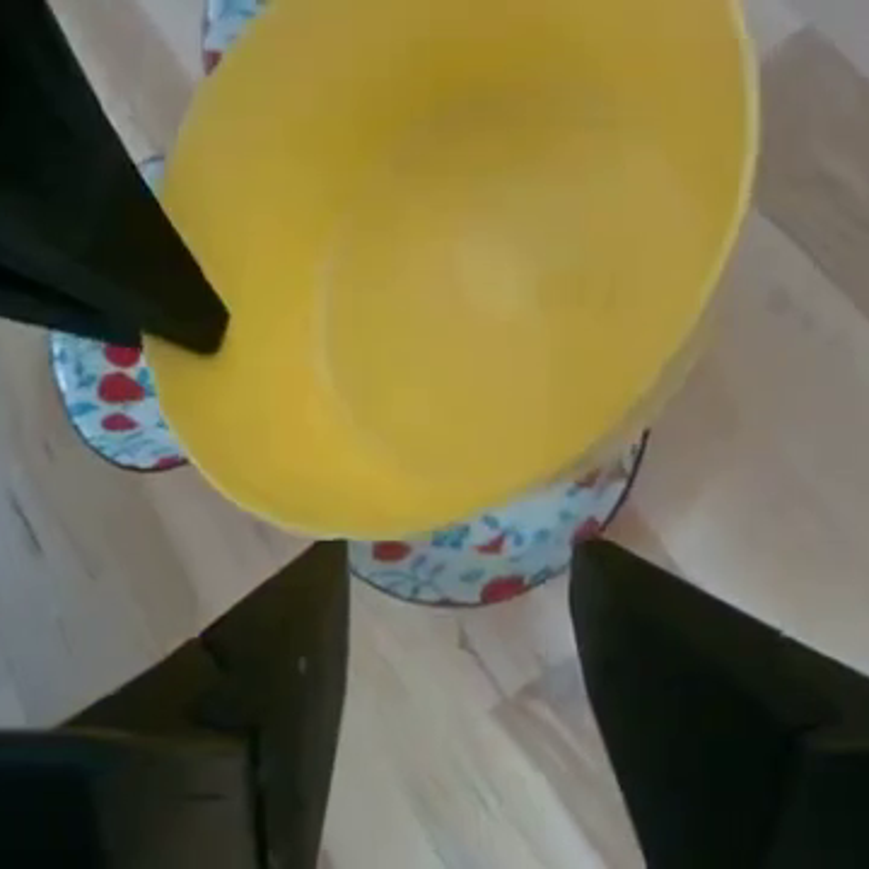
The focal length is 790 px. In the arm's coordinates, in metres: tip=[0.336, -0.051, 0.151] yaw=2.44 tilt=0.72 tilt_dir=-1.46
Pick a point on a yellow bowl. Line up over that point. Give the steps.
Yellow bowl: at (457, 172)
Where the gripper would land: (709, 556)
Offset right in the picture: about -0.025 m
Offset up in the picture: about 0.085 m
Picture right, in the arm's axes = (cos(yaw), sin(yaw)) = (cos(2.44), sin(2.44)) = (-0.764, 0.645)
Picture up, in the arm's axes = (-sin(yaw), cos(yaw)) = (-0.645, -0.764)
Move = offset right * picture right + offset up * picture up = -0.025 * (-0.764, 0.645) + 0.085 * (-0.645, -0.764) = (-0.036, -0.081) m
New position = tip + move = (0.336, -0.051) + (-0.036, -0.081) = (0.300, -0.132) m
Length of the move = sqrt((-0.036)^2 + (-0.081)^2) = 0.089 m
Lined up already (within 0.02 m)? 0.089 >= 0.02, so no
